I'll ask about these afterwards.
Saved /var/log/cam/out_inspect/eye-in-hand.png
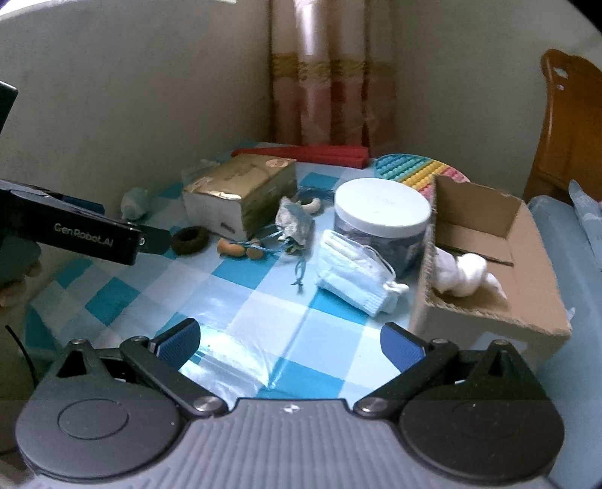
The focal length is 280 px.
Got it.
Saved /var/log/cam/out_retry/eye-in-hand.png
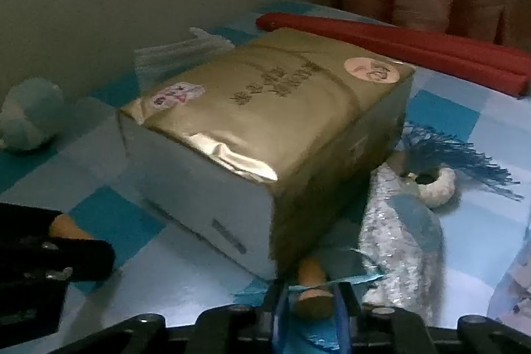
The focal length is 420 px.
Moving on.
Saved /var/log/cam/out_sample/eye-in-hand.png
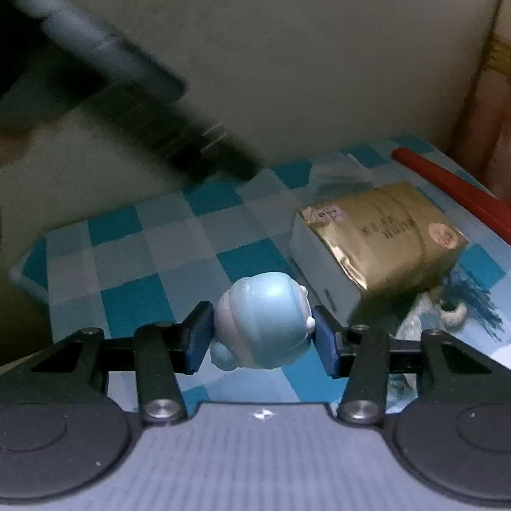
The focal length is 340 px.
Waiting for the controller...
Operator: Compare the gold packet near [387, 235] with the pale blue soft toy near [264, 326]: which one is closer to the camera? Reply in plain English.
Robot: Comparing the gold packet near [387, 235] and the pale blue soft toy near [264, 326], the smaller distance from the camera belongs to the pale blue soft toy.
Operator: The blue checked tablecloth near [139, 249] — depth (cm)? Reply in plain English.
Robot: Along the camera's viewing axis, the blue checked tablecloth near [139, 249] is 30.4 centimeters out.
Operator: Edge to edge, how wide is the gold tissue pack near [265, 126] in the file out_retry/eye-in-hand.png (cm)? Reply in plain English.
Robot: The span of the gold tissue pack near [265, 126] in the file out_retry/eye-in-hand.png from edge to edge is 10.5 centimeters.
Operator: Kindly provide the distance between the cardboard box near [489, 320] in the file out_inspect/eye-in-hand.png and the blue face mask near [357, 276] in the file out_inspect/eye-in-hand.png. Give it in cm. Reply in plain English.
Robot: The actual distance between the cardboard box near [489, 320] in the file out_inspect/eye-in-hand.png and the blue face mask near [357, 276] in the file out_inspect/eye-in-hand.png is close to 11.5 centimeters.
